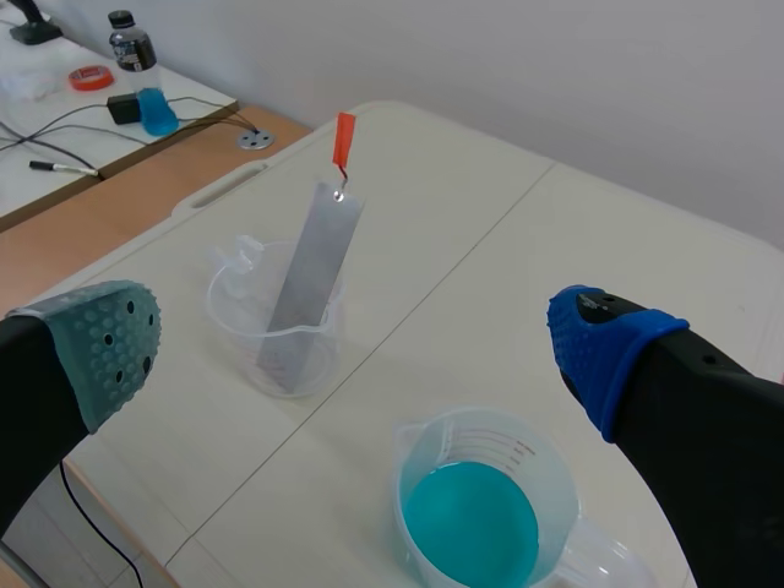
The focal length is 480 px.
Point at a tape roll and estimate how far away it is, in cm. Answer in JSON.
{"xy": [87, 77], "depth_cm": 111.0}
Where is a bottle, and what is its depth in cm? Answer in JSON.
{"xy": [136, 80], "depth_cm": 90.7}
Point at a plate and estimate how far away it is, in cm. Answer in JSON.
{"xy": [308, 277], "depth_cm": 34.1}
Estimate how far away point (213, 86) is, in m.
1.139
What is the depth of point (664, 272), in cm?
45.5
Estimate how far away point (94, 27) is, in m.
1.301
